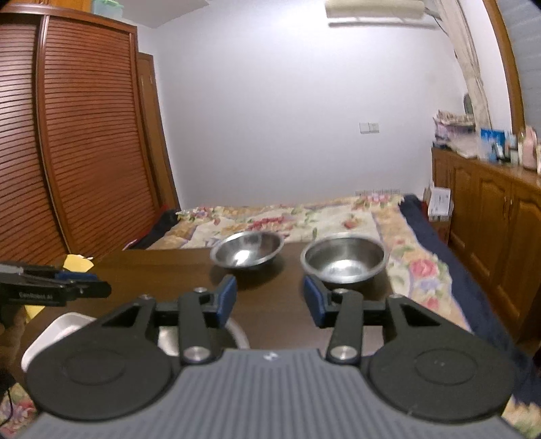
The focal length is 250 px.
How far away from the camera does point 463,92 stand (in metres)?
1.534

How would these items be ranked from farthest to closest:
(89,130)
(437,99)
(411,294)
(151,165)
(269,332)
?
(437,99) > (151,165) > (89,130) > (411,294) > (269,332)

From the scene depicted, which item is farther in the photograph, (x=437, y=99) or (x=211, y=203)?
(x=211, y=203)

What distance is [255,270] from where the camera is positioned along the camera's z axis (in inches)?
16.56

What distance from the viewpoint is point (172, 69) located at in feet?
6.664

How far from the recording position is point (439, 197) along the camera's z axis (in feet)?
5.463

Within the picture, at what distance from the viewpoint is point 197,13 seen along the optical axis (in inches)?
69.54

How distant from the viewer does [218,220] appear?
1475mm

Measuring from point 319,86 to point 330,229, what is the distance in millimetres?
1372

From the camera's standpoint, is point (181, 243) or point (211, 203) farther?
point (211, 203)

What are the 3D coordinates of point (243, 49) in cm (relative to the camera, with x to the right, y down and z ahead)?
(-25.5, -154.6, 185.5)

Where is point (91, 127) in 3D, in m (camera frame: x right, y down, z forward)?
(-0.879, -0.458, 0.919)

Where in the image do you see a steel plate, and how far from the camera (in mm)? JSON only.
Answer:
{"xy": [237, 334], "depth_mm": 209}

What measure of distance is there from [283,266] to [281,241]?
0.043 metres

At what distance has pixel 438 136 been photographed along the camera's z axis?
168.0cm

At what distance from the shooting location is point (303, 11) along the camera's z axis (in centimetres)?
161.5

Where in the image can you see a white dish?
[64, 326]

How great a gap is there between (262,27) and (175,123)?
1.259 meters

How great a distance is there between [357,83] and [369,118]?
1.036 ft
